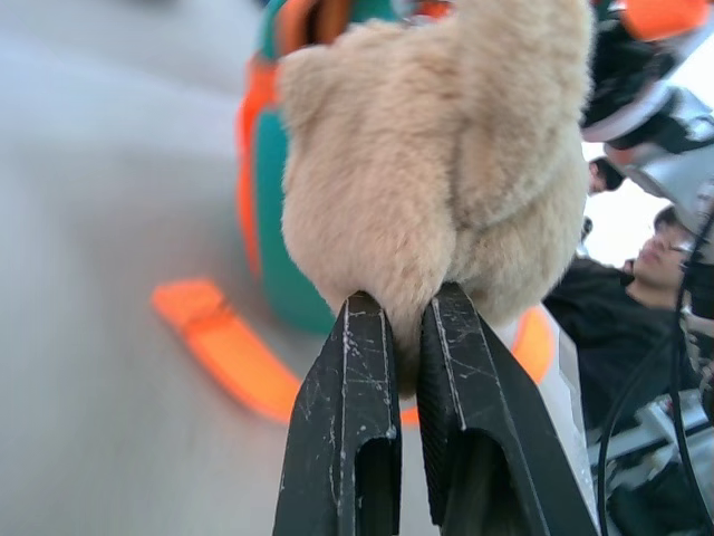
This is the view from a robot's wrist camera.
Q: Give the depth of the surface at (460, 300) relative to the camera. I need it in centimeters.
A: 7.5 cm
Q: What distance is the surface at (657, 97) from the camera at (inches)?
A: 9.2 in
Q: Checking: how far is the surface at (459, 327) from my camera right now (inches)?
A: 2.8 in
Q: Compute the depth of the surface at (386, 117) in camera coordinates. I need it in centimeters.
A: 8.2 cm
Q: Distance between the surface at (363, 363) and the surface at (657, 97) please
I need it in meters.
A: 0.257 m
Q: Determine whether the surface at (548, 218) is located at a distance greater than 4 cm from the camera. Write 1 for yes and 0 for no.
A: 1
